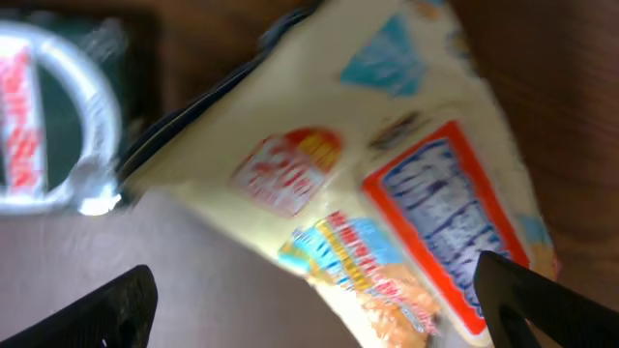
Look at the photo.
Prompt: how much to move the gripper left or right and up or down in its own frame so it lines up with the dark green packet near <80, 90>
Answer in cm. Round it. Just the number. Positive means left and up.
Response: [+7, +5]

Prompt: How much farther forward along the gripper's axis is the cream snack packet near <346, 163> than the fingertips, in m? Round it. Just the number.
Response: 0.03

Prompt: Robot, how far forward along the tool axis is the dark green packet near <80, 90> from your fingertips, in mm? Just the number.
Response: 29

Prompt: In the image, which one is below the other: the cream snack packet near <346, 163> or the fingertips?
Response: the fingertips

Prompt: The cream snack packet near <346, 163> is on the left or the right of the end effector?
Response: right

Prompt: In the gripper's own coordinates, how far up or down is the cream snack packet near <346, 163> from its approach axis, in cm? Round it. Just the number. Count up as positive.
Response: +3

